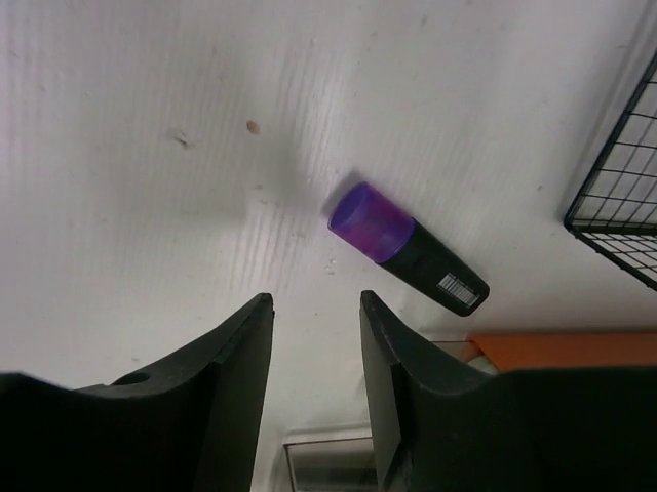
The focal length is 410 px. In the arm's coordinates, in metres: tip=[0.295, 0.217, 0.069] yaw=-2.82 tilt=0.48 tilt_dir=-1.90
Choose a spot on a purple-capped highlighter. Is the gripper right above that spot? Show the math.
Purple-capped highlighter: pixel (365, 219)
Spot straight below the gripper: (289, 245)
Gap right in the picture ≈ 0.030 m
Gap up in the picture ≈ 0.016 m
Picture right, in the arm's axes = (cos(yaw), sin(yaw)) = (cos(-2.82), sin(-2.82)) = (-0.949, -0.316)
Picture up, in the arm's axes = (-sin(yaw), cos(yaw)) = (0.316, -0.949)
Move = gap right × picture right + gap up × picture up = 0.030 × (-0.949, -0.316) + 0.016 × (0.316, -0.949) = (-0.023, -0.025) m
New position = tip + move = (0.295, 0.217) + (-0.023, -0.025) = (0.272, 0.192) m
Length of the move = √((-0.023)² + (-0.025)²) = 0.034 m
Lined up (within 0.02 m)? 0.034 ≥ 0.02, so no
